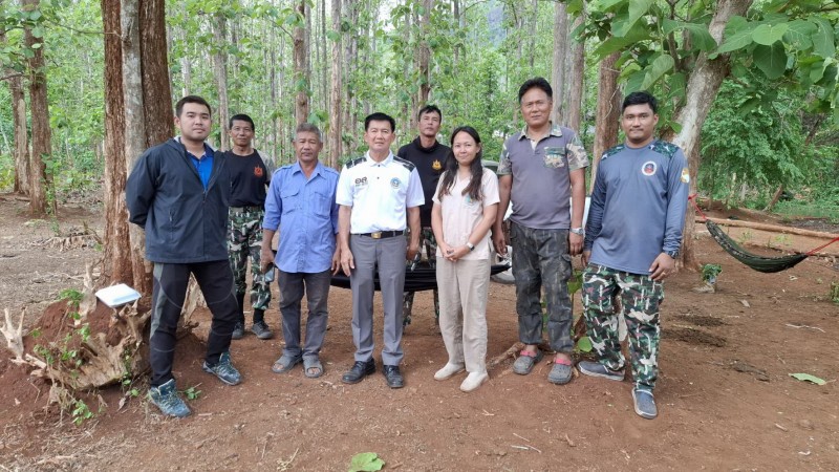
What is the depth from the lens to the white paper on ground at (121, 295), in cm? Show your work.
Edge pixels: (95, 293), (141, 295)
Real span across the view ≈ 25.3 cm
Span in the image = √((141 - 95)² + (295 - 293)²) = 46 px
Focal length ≈ 500 px
Depth = focal length · real span / span in the image = 500 · 25.3 / 46 = 275.0 cm
